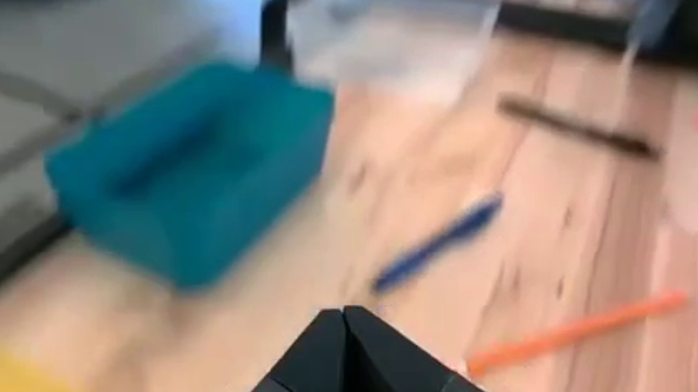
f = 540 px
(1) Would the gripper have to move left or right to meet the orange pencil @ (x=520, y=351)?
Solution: right
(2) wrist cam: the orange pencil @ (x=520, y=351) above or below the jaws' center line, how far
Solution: down 10.8 cm
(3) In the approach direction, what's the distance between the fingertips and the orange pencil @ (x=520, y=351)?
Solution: 16.6 cm
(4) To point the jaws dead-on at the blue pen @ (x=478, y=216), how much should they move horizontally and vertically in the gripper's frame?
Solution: right 12.4 cm and down 6.2 cm
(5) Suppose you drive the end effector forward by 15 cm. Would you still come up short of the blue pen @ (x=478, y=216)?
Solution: yes
